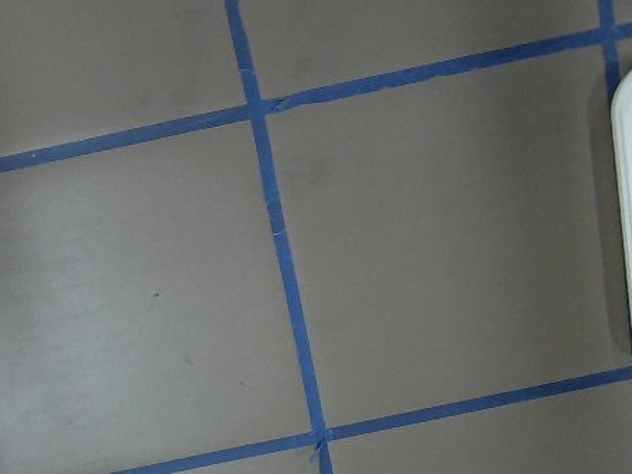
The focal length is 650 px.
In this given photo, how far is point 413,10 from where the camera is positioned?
43.9 cm

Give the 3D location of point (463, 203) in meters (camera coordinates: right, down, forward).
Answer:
(0.102, -0.023, 0.461)

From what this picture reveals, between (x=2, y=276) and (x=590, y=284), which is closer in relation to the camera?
(x=2, y=276)

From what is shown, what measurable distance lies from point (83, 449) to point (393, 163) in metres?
0.304

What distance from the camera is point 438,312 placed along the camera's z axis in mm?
472

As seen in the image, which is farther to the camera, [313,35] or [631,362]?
[631,362]

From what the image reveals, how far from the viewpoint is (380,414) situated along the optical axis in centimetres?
48.1

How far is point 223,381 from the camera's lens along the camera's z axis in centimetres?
46.7

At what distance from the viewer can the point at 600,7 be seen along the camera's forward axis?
449 millimetres

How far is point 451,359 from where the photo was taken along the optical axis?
1.569 ft

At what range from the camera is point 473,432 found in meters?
0.489

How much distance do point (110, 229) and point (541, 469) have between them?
1.193ft

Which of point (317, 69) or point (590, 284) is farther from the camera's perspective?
point (590, 284)

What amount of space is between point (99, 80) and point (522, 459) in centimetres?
40.8

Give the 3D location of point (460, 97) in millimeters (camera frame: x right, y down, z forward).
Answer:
(97, -93, 450)

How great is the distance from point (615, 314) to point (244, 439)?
0.932 feet

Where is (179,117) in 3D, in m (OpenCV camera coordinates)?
(-0.091, -0.080, 0.437)

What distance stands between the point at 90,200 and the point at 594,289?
359 mm

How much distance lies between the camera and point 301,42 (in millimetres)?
436

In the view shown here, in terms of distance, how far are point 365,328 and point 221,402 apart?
0.118 meters

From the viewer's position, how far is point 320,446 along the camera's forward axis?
1.577 ft
